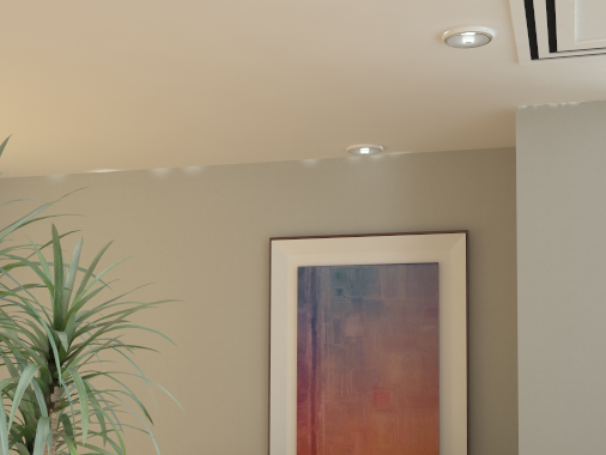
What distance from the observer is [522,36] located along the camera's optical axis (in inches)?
186

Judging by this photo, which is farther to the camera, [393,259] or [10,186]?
[10,186]

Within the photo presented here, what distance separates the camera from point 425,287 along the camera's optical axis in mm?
6726

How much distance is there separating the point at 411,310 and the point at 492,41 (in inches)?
91.6

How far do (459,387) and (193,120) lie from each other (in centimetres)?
232

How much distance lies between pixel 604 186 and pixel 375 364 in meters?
1.87

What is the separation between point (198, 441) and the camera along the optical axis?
274 inches

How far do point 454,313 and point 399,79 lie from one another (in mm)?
1872

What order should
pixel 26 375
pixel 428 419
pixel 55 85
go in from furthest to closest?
pixel 428 419, pixel 55 85, pixel 26 375

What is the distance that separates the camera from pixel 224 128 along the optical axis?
6.30 m

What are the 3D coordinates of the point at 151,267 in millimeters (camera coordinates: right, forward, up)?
(-1045, 7248, -277)

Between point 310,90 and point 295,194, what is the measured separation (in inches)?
63.4

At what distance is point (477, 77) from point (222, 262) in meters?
2.46

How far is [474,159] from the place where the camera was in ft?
22.4

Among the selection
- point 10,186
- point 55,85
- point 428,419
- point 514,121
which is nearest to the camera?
point 55,85

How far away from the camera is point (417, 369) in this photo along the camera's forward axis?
666 cm

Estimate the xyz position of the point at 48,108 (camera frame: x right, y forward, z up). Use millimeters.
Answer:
(-1405, 5841, 655)

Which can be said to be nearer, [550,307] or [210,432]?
[550,307]

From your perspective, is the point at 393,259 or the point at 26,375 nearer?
the point at 26,375

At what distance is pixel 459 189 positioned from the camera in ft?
22.4

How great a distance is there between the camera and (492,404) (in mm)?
6552

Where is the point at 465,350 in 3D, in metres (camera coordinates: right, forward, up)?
(1.01, 6.59, -0.77)

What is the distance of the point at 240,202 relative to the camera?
717 cm
